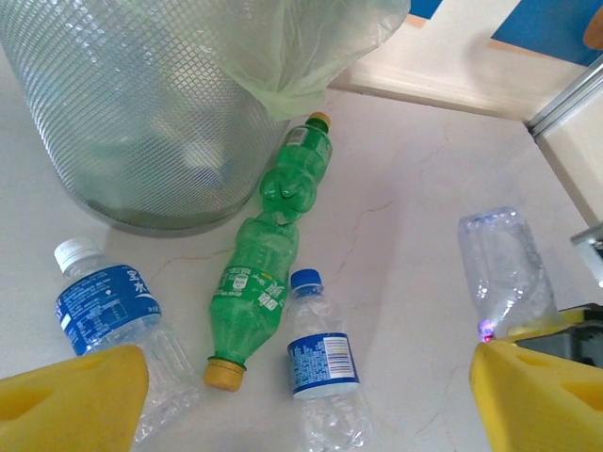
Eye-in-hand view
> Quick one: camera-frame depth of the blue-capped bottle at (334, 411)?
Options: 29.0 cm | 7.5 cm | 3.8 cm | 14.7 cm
29.0 cm
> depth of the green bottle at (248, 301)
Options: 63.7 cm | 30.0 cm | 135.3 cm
30.0 cm
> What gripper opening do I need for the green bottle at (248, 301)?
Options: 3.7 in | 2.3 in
2.3 in
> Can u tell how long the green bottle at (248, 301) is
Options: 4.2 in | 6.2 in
6.2 in
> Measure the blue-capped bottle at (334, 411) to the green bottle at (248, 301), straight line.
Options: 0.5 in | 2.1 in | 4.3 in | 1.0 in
4.3 in
